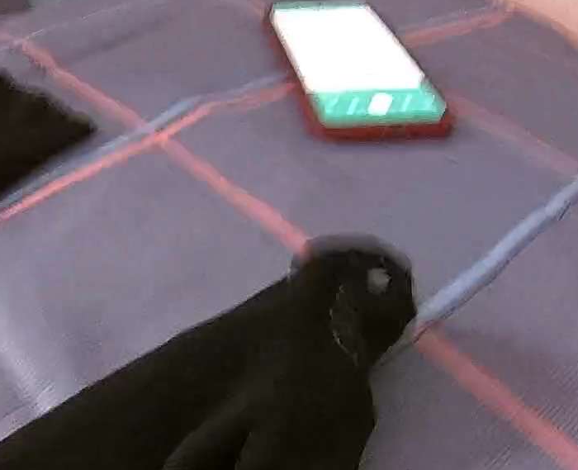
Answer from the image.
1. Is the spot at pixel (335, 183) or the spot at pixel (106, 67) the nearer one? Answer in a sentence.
Measured from the camera, the closer of the spot at pixel (335, 183) and the spot at pixel (106, 67) is the spot at pixel (335, 183).
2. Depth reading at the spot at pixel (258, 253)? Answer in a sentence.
The spot at pixel (258, 253) has a depth from the camera of 0.256 metres.
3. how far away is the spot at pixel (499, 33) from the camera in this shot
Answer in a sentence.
The photo places the spot at pixel (499, 33) at a depth of 0.488 metres.
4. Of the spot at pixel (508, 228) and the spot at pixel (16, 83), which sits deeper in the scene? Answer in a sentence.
Of the spot at pixel (508, 228) and the spot at pixel (16, 83), the more remote from the camera is the spot at pixel (16, 83).
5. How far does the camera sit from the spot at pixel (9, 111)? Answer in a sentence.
The distance from the camera to the spot at pixel (9, 111) is 0.338 metres.
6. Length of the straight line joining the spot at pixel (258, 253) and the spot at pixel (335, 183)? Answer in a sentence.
The spot at pixel (258, 253) and the spot at pixel (335, 183) sit about 0.066 metres from each other.
